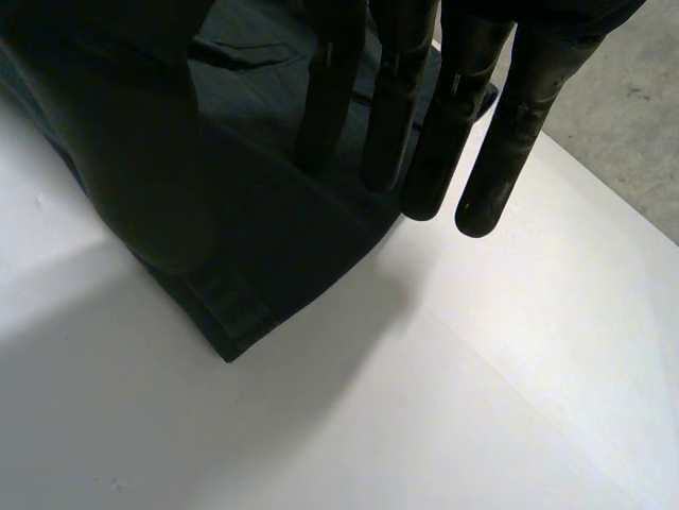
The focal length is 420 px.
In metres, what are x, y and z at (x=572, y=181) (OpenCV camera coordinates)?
(0.311, -0.092, 0.546)

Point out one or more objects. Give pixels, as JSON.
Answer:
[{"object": "shorts", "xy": [275, 234]}]

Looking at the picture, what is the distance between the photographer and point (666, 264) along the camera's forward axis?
0.54 metres

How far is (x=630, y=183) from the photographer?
596 millimetres

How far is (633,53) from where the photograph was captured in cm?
53.7

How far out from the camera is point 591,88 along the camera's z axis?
57.4cm

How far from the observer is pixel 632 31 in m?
0.53

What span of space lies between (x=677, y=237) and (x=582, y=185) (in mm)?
179

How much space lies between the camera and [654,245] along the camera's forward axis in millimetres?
554

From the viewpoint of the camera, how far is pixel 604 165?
60.2 centimetres

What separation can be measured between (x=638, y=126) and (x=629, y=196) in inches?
3.85

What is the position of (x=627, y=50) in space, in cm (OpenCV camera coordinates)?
(38.0, -26.1, 53.9)

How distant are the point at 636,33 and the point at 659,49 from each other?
3.5cm

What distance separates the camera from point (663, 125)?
21.73 inches
